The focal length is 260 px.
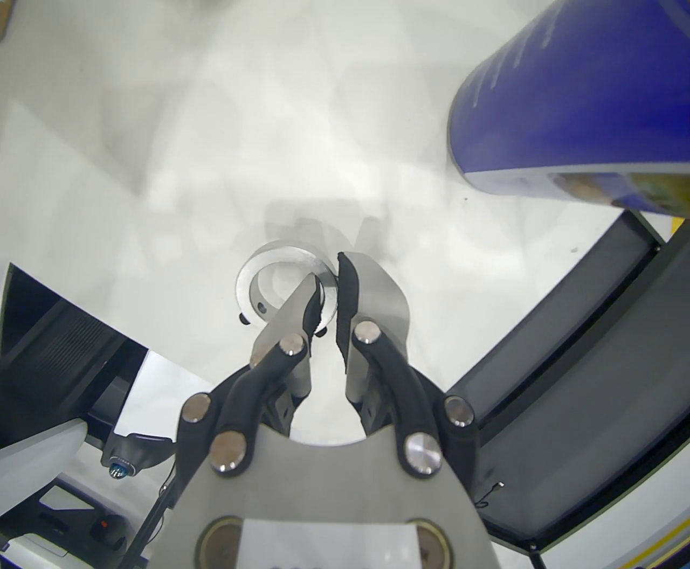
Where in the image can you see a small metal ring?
(272, 280)

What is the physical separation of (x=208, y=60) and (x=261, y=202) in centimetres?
7.3

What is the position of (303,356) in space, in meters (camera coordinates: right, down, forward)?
(-0.011, 0.026, 0.082)

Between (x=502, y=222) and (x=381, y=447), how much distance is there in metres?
0.131

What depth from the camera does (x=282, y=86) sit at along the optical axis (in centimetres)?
12.3

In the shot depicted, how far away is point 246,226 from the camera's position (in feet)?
0.486

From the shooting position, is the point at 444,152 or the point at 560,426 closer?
the point at 444,152

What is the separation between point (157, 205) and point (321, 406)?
168mm

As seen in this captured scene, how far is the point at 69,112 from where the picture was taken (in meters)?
0.131

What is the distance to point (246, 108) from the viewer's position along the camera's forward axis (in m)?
0.127

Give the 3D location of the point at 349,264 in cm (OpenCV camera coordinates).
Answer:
(0.5, -0.4, 11.3)

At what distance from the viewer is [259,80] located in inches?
4.82

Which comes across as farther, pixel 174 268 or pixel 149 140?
pixel 174 268

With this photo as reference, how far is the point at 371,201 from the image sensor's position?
0.455ft

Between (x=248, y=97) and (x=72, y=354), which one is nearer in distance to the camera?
(x=248, y=97)

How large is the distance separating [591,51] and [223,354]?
0.213 m

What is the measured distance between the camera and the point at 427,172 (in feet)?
0.433

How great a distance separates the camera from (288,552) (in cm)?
4.2

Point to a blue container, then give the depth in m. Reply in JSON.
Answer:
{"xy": [571, 98], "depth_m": 0.050}
